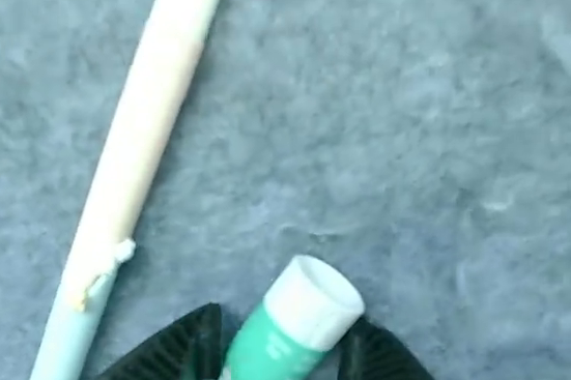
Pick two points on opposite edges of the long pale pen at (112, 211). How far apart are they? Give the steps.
Actual size ≈ 1.2 cm
Edge pixels: (86, 203), (137, 220)
Size in pixels = √((137 − 86)² + (220 − 203)²) = 54 px
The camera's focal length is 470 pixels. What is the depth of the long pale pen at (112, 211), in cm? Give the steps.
Depth = focal length × actual size ÷ size in pixels = 470 × 1.2 ÷ 54 = 10.4 cm
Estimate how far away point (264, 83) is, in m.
0.103
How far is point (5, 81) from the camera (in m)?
0.110
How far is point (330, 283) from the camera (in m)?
0.104
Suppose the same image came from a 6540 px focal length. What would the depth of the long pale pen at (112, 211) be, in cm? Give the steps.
Depth = focal length × actual size ÷ size in pixels = 6540 × 1.2 ÷ 54 = 145.3 cm
